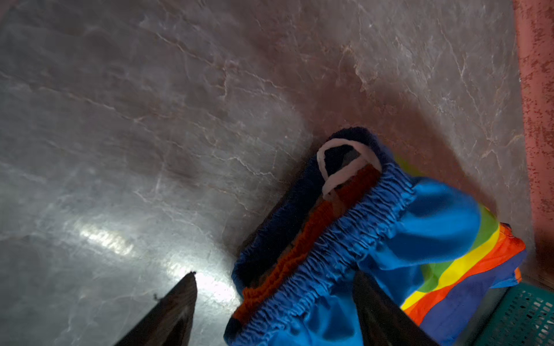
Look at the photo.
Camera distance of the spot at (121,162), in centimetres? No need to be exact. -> about 11 centimetres
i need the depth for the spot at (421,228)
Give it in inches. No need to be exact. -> about 4 inches
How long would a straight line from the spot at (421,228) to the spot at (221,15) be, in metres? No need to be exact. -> about 0.16 metres
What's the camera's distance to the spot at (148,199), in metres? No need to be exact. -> about 0.12 metres
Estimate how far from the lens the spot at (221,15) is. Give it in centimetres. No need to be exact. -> about 11 centimetres
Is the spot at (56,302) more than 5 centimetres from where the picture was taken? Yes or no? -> yes
